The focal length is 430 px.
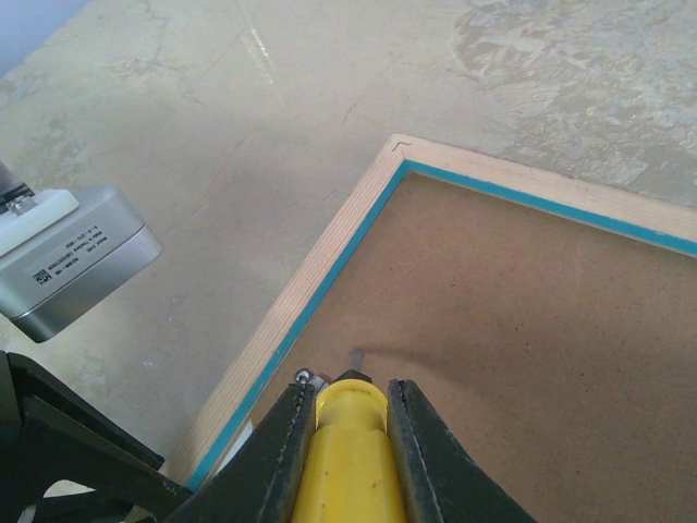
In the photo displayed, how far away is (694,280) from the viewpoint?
0.15 metres

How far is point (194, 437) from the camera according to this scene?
0.580 feet

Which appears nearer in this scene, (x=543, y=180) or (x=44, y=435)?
(x=44, y=435)

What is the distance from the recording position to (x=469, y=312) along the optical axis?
0.17 metres

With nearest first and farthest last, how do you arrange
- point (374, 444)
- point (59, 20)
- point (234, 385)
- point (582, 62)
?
point (374, 444), point (234, 385), point (582, 62), point (59, 20)

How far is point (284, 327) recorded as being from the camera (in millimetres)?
187

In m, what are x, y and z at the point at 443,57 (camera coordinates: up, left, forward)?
(0.127, -0.060, 0.266)

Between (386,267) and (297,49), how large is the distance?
8.26 inches

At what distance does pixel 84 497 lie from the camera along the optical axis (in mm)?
156

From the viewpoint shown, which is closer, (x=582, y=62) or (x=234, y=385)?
(x=234, y=385)

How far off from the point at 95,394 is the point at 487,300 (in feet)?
0.65

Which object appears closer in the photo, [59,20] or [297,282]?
[297,282]

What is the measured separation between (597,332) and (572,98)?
13.2 cm

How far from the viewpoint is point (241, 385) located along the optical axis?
7.11 inches

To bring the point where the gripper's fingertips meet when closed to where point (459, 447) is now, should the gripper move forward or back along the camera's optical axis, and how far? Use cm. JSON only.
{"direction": "back", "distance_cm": 3.2}

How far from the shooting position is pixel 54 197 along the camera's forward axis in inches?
4.30

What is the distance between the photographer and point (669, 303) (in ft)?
0.50

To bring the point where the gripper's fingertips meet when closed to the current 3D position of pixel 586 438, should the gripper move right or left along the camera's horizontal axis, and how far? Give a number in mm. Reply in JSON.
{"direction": "right", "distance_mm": 78}

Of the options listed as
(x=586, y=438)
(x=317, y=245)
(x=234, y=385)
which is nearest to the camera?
(x=586, y=438)

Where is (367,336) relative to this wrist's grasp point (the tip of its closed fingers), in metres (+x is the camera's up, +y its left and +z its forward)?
(0.001, -0.007, 0.084)

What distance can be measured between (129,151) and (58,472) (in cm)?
25.7

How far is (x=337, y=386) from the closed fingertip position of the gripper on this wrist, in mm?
6

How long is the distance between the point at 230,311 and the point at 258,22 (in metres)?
0.26

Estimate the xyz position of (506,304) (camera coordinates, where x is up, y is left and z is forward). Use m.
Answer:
(-0.018, -0.063, 0.169)

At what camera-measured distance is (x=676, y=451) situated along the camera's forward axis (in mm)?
132

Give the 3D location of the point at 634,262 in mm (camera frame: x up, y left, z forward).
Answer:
(-1, -110, 163)

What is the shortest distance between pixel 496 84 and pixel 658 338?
0.16 meters
